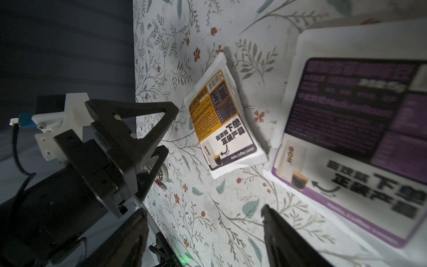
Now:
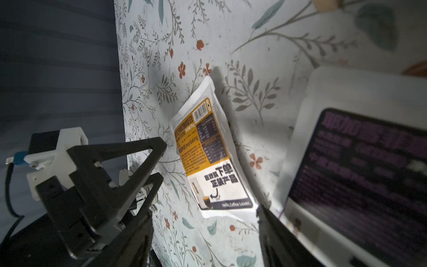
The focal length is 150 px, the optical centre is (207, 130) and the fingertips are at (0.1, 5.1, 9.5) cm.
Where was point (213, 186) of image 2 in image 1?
[223, 144]
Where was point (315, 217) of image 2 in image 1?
[303, 139]
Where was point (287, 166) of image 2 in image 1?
[282, 112]
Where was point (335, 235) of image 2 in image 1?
[317, 148]
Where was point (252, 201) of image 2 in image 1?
[256, 145]
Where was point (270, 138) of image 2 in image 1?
[270, 95]
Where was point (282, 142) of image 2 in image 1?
[279, 95]
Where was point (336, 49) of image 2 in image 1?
[315, 20]
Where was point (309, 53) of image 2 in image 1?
[298, 25]
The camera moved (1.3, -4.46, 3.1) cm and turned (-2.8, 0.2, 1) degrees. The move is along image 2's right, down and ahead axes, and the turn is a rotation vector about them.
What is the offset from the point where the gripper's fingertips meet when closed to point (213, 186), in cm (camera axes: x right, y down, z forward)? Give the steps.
Same point in image 1: (223, 144)
Lens distortion: small
Without the rotation = (223, 144) rotated by (2.8, -0.2, -1) degrees = (223, 136)
Shift in y = 136 - 186 = -50 px
Pixels from centre = 136 - 130 = 6 px
Depth = (focal length × move down - pixels from centre × move ahead) / shift = (150 × (-4.46) - 6 × 3.1) / (-50) = (-669 - 18.6) / (-50) = -687.6 / (-50) = 13.8 cm
Right of the camera ≈ 0.6 cm
Down from the camera ≈ 4.8 cm
Offset = (right, down, depth) - fingertips = (0.6, 4.8, 13.8) - (0.1, 5.1, 9.5) = (0.5, -0.3, 4.3) cm
Between the fingers? no
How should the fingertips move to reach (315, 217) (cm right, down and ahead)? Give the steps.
Same point in image 1: (303, 139)
Lens distortion: small
Without the rotation = (303, 139) rotated by (2.8, -0.2, -1) degrees = (302, 130)
Shift in y = 130 - 217 = -87 px
Pixels from centre = 130 - 130 = 0 px
Depth = (focal length × move down - pixels from centre × move ahead) / shift = (150 × (-4.46) - 0 × 3.1) / (-87) = (-669 - 0) / (-87) = -669 / (-87) = 7.7 cm
Right of the camera ≈ 5.6 cm
Down from the camera ≈ 4.1 cm
Offset = (right, down, depth) - fingertips = (5.6, 4.1, 7.7) - (0.1, 5.1, 9.5) = (5.5, -1.0, -1.8) cm
Between the fingers? no
